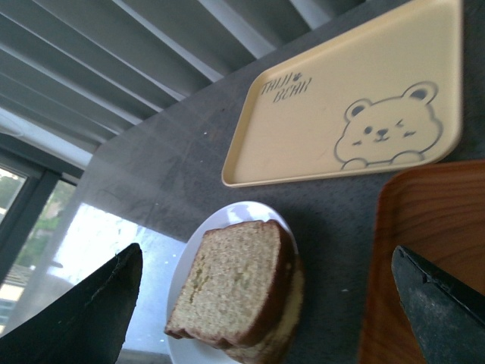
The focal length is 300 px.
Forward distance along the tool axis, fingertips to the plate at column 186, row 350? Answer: approx. 11.8 cm
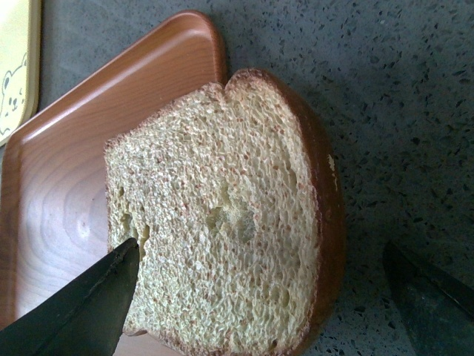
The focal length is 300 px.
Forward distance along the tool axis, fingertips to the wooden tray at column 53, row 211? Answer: approx. 13.2 cm
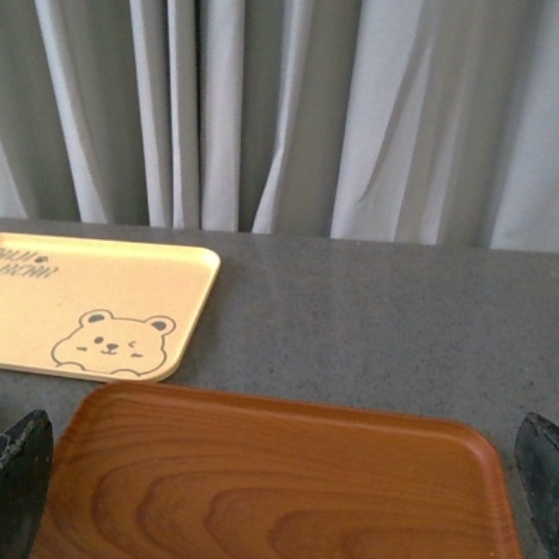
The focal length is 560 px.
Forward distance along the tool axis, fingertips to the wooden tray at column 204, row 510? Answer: approx. 17.0 cm
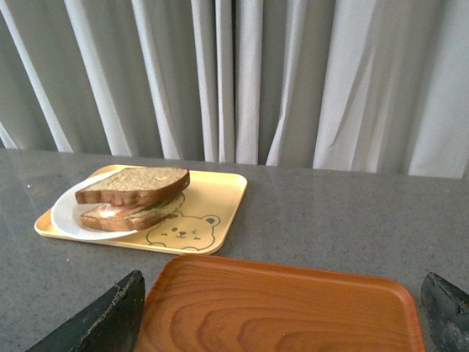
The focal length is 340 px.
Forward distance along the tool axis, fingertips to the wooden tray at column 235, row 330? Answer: approx. 17.1 cm
